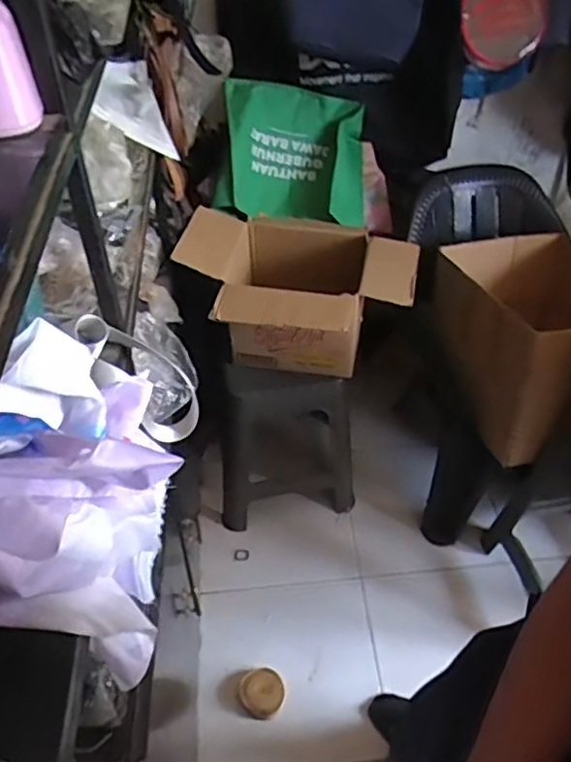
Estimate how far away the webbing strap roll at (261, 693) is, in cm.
132.5
